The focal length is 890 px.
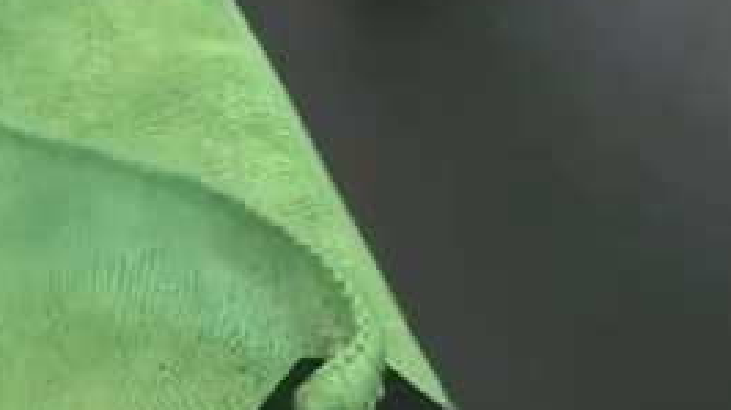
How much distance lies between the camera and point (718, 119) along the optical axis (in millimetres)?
266

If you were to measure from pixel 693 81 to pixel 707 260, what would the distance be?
6.8 cm

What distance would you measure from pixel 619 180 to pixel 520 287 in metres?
0.05

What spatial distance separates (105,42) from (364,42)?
0.256ft

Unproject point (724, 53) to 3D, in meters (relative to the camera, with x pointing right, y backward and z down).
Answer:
(0.106, -0.286, -0.045)

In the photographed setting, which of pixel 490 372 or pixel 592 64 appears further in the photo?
pixel 592 64

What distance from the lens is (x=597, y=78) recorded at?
27.4 cm

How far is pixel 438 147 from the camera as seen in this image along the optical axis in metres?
0.25

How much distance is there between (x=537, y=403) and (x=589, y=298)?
3.3cm

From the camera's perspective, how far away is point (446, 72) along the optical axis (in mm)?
270

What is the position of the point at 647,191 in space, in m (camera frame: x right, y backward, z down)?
(0.072, -0.245, -0.003)

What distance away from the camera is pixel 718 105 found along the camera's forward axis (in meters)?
0.27

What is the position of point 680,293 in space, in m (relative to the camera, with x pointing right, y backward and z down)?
(0.074, -0.224, 0.021)

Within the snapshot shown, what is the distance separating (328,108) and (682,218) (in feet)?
0.32

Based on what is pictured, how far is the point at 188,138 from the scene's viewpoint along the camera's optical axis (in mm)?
241

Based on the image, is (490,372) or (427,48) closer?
(490,372)

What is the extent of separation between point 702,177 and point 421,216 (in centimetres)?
7.7

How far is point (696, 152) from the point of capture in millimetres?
256

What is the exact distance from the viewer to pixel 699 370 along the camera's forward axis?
0.689 ft

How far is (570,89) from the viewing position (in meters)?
0.27
